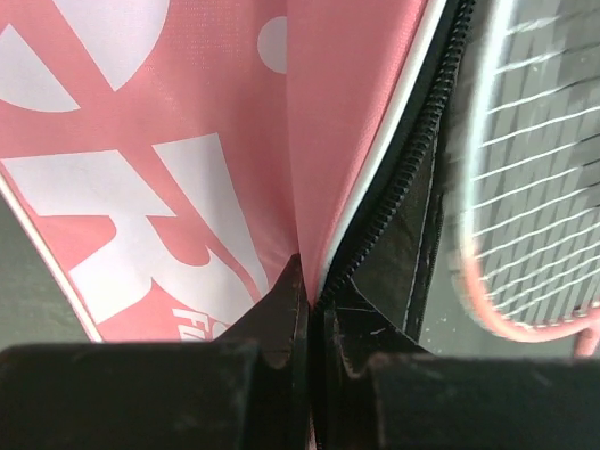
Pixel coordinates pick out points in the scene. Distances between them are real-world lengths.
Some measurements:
How far is the spot at pixel (128, 258) away from the spot at pixel (204, 286)? -> 1.6 in
how far is it the spot at pixel (133, 264) to the spot at pixel (114, 129) -> 2.6 in
I'm wondering how far the spot at pixel (444, 367) is from the spot at pixel (147, 155). -> 7.2 in
